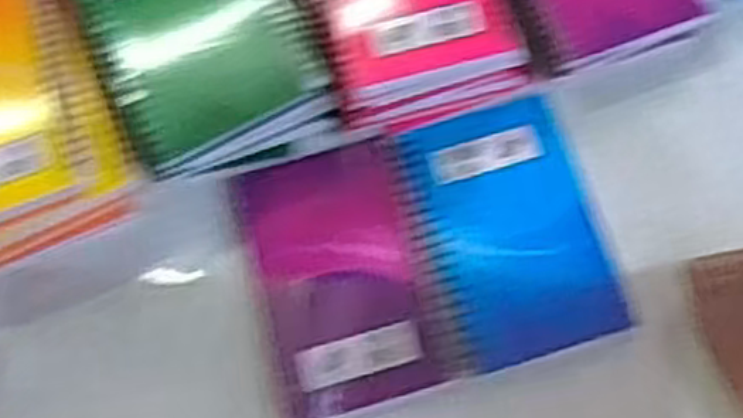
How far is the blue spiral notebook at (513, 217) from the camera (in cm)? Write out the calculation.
Edges: (466, 113), (556, 353)
Actual span ≈ 12.7 cm
Apparent span = √((556 − 466)² + (353 − 113)²) = 256 px
Focal length ≈ 1080 px
Distance from the camera = focal length × actual span / apparent span = 1080 × 12.7 / 256 = 53.6 cm
